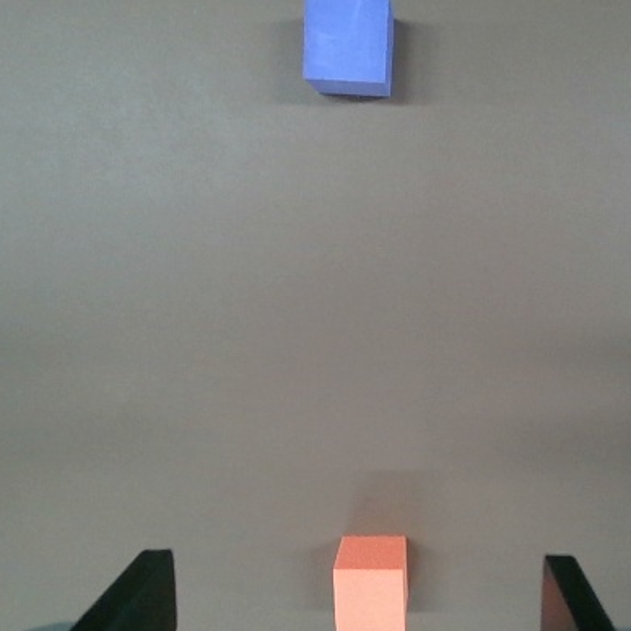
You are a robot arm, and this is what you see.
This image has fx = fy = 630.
Input: To grab the blue block at (348, 25), do I steer left or right?
Output: left
Input: How far does the hand have to reach forward to get level with the blue block at (348, 25)? I need it in mm.
Output: 311
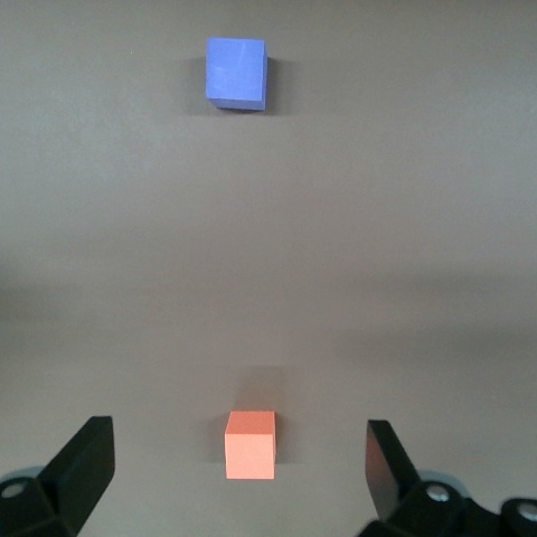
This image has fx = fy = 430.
Input: To grab the blue block at (236, 75), do I steer left or right?
Output: left
Input: How far does the hand have to reach forward to get level with the blue block at (236, 75)? I need it in mm.
Output: 315
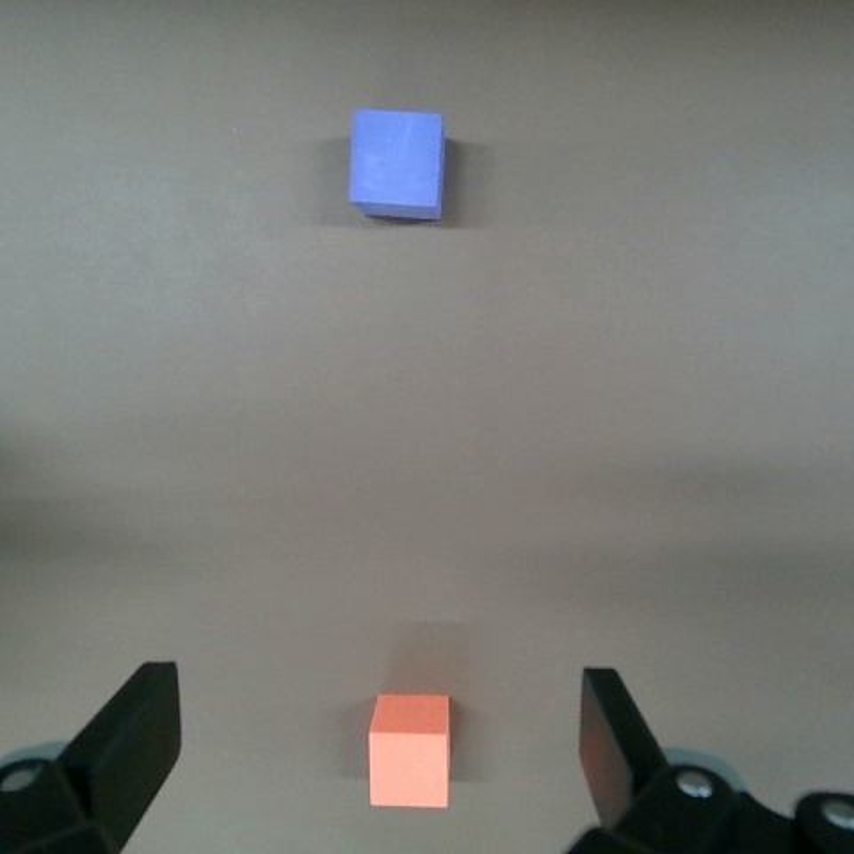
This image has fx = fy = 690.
Input: How far does the hand have to reach forward to get level with the blue block at (397, 146)? I need it in mm.
Output: 321
